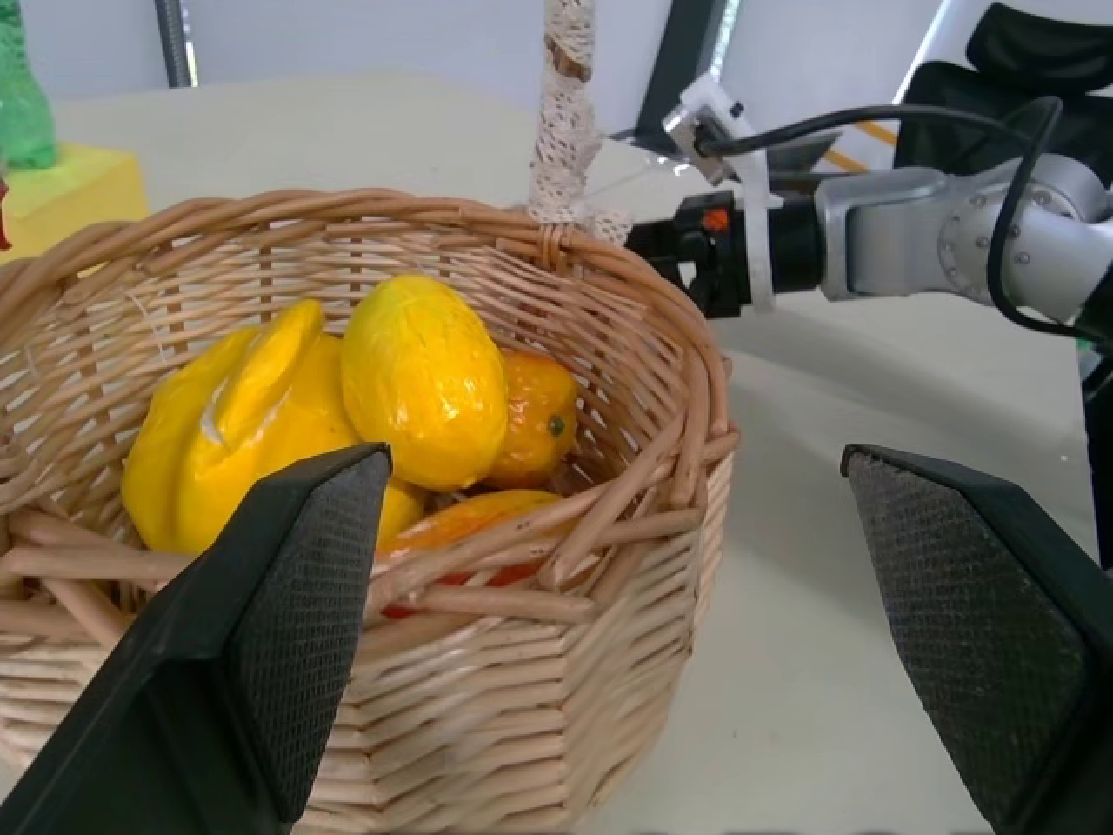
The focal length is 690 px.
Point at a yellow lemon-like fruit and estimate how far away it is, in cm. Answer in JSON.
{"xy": [423, 381], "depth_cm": 20.1}
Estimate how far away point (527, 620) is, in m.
0.121
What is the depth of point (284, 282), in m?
0.262
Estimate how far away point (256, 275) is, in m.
0.256
